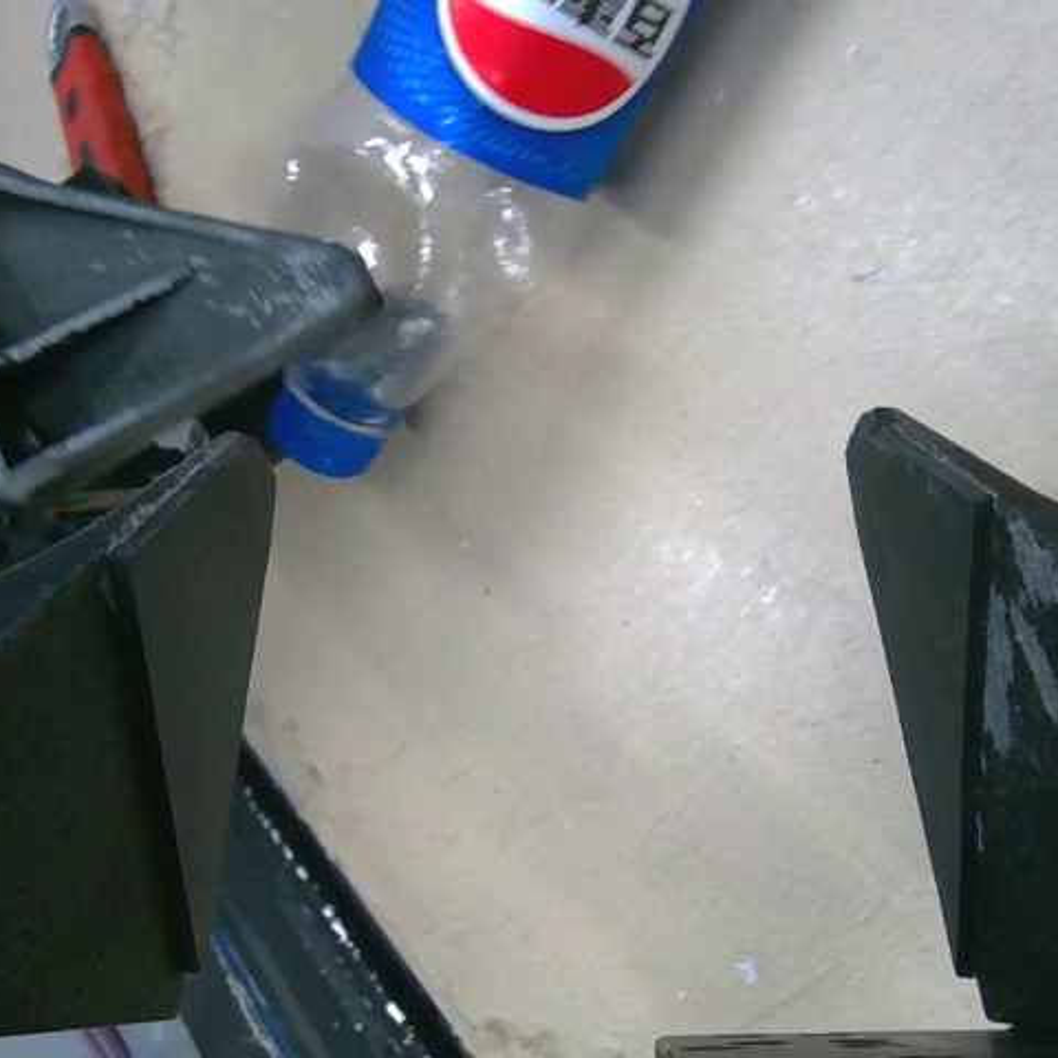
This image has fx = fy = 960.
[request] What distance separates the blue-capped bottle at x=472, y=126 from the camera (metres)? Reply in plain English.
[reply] The blue-capped bottle at x=472, y=126 sits about 0.194 meters away.
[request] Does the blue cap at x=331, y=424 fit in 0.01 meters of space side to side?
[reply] No
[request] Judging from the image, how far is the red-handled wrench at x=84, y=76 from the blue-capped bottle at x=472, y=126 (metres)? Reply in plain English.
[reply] ~0.282 meters
